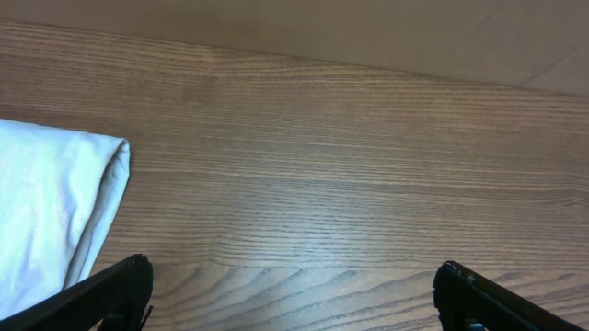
I'd like the distance from the camera to the spot at x=28, y=219. Report lengths in m.
0.216 m
Could you work out the distance between the spot at x=230, y=67 and the clothes at x=46, y=212 in m?
0.236 m
what's the real distance the spot at x=180, y=177 to the spot at x=430, y=250
Report lengths in m.
0.271 m
Is it the case that the spot at x=429, y=57 lies farther from the camera than the clothes at x=46, y=212?
Yes
Is the spot at x=180, y=177 farther from the camera than the spot at x=230, y=67?
No
distance camera the spot at x=50, y=51
Report lengths in m.
0.328 m
How much distance separates the camera from the spot at x=430, y=250 in m?
0.318 m
